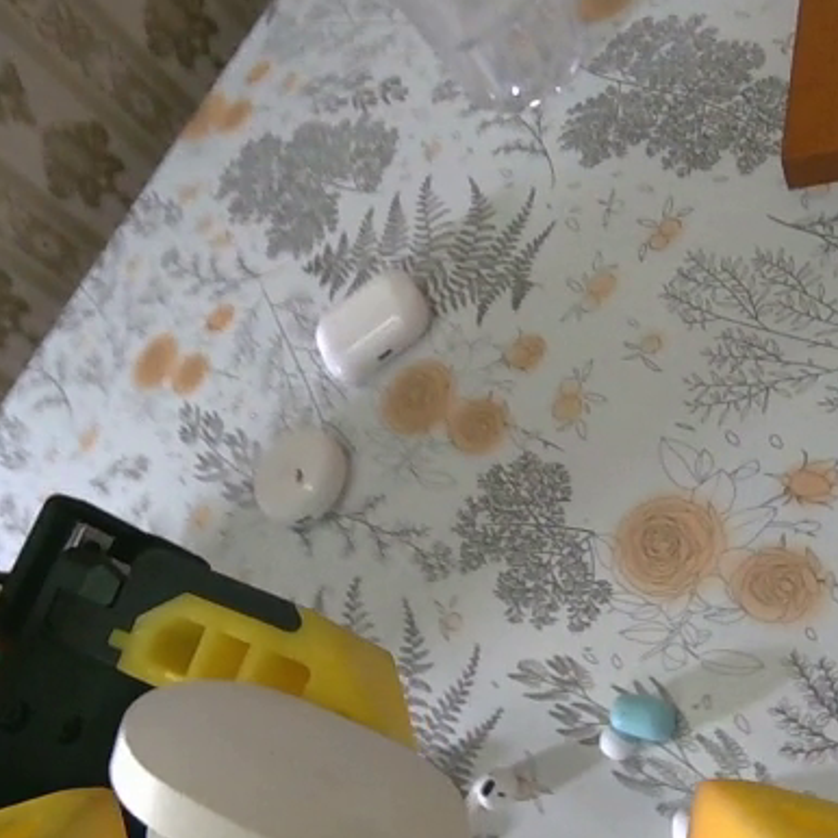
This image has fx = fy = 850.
Looking at the image, the round case at x=302, y=474 is positioned relative to the oblong case at x=372, y=324 in this vertical direction: down.
The round case at x=302, y=474 is out of line with the gripper, and to fix that it must be moved in the image to the right.
The correct sideways move for the gripper to avoid the oblong case at x=372, y=324 is to the right.
